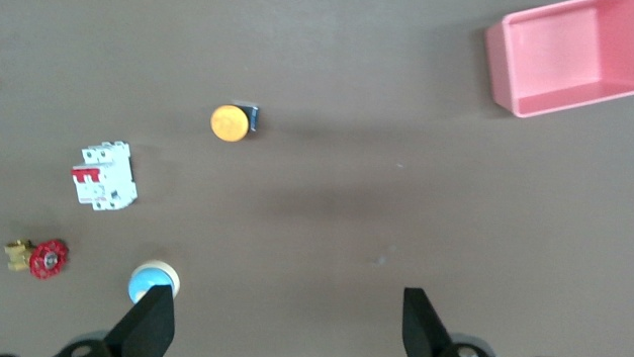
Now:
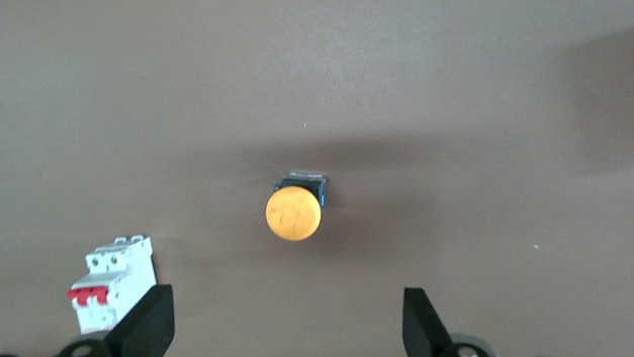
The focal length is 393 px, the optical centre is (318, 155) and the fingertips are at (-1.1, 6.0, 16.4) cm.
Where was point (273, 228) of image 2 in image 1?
[216, 132]
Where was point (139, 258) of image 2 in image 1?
[120, 156]
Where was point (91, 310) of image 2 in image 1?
[86, 185]
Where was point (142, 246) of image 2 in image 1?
[122, 148]
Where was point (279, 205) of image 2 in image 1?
[220, 117]
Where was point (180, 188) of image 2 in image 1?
[152, 109]
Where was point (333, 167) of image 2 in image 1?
[263, 99]
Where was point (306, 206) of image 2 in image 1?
[238, 118]
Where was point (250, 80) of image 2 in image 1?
[208, 33]
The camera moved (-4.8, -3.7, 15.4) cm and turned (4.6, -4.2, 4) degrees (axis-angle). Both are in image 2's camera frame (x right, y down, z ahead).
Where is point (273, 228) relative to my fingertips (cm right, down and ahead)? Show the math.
Same point in image 1: (216, 132)
Lens distortion: small
Without the rotation = (216, 132) rotated by (-4.6, 4.2, -4) degrees = (246, 170)
Parallax in y = 170 - 228 = -58 px
Pixels from centre = 170 - 155 = 15 px
Depth = (focal length * move down - pixels from centre * move ahead) / parallax = (393 * (-3.7) - 15 * 15.4) / (-58) = (-1454.1 - 231) / (-58) = -1685.1 / (-58) = 29.1 cm
Right of the camera = (x - centre x) * depth / focal length = (273 - 318) * 29.1 / 393 = -3.3 cm
Down from the camera = (y - centre y) * depth / focal length = (228 - 155) * 29.1 / 393 = 5.4 cm
Offset = (right, down, depth) - fingertips = (-3.3, 5.4, 29.1) - (-1.1, 6.0, 16.4) = (-2.2, -0.6, 12.7) cm
Between the fingers? no
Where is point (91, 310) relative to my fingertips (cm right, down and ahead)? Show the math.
Same point in image 1: (86, 185)
Lens distortion: small
Without the rotation = (86, 185) rotated by (-4.6, 4.2, -4) degrees = (125, 230)
Parallax in y = 230 - 310 = -80 px
Pixels from centre = 230 - 155 = 75 px
Depth = (focal length * move down - pixels from centre * move ahead) / parallax = (393 * (-3.7) - 75 * 15.4) / (-80) = (-1454.1 - 1155) / (-80) = -2609.1 / (-80) = 32.6 cm
Right of the camera ~ -19.1 cm
Down from the camera ~ 13.1 cm
Offset = (right, down, depth) - fingertips = (-19.1, 13.1, 32.6) - (-1.1, 6.0, 16.4) = (-18.0, 7.1, 16.2) cm
Between the fingers? no
